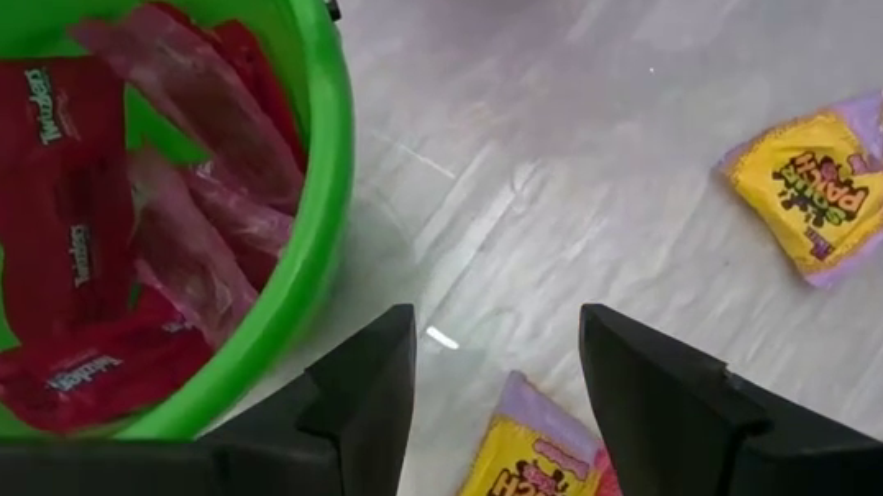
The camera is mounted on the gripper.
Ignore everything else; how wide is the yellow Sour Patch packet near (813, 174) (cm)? 6.3
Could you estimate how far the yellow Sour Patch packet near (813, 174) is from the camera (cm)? 24.7
